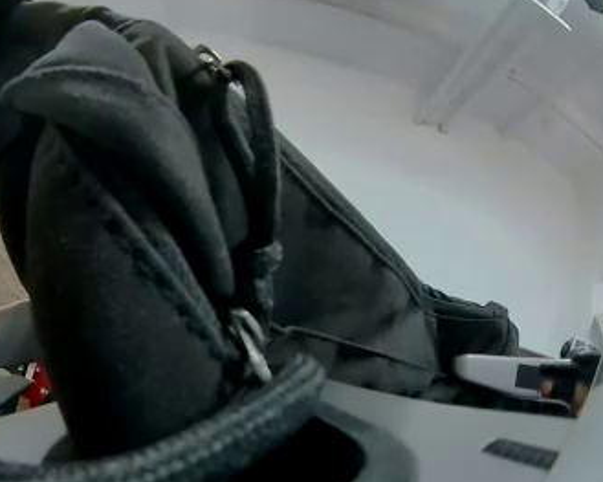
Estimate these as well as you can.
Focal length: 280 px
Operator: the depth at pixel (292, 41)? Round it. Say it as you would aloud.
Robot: One hundred eighty-one centimetres.
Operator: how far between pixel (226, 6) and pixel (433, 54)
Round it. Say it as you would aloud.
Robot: One hundred forty-six centimetres.
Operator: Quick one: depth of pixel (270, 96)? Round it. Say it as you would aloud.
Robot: One hundred seventy-four centimetres.
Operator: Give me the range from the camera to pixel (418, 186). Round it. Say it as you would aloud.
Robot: One hundred eighty centimetres.
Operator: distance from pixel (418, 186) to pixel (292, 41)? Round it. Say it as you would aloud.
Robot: One hundred thirty-five centimetres.
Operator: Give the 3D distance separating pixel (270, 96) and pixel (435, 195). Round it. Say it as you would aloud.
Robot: One hundred twenty-five centimetres.
